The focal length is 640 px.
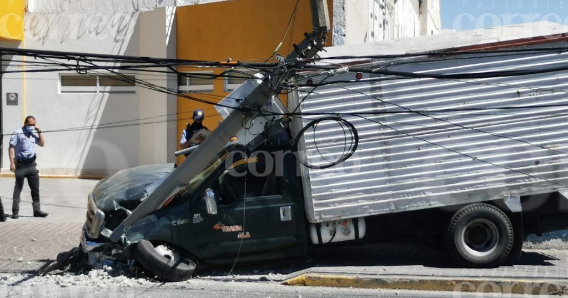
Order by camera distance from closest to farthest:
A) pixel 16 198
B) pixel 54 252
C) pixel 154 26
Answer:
pixel 54 252, pixel 16 198, pixel 154 26

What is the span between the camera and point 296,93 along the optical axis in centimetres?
793

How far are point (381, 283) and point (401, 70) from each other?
2607mm

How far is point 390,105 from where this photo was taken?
25.9 feet

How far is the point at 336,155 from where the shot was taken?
7.90 metres

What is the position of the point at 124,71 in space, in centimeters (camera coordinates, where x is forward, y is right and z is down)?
(1589, -393, -190)

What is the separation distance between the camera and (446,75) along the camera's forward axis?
7656 millimetres

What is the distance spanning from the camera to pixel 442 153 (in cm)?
786

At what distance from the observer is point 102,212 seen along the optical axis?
789 cm

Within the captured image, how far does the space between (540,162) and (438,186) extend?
4.15 feet

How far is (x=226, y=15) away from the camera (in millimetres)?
13969

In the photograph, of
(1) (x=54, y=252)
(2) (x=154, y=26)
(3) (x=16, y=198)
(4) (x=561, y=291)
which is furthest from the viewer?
(2) (x=154, y=26)

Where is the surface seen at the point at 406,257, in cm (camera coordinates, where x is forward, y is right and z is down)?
(885, 170, 151)

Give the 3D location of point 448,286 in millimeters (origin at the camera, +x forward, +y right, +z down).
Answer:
(7465, 1925, 1612)

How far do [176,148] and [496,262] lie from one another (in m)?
8.92

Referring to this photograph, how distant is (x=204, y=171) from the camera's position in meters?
8.17

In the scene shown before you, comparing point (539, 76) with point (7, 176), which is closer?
point (539, 76)

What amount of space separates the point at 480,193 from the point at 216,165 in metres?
3.29

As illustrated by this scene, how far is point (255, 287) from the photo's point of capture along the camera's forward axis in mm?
7727

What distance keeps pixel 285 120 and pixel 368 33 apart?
25.1 ft

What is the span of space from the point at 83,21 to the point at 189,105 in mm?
3607

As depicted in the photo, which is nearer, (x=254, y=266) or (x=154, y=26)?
(x=254, y=266)

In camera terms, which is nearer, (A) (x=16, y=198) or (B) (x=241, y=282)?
(B) (x=241, y=282)
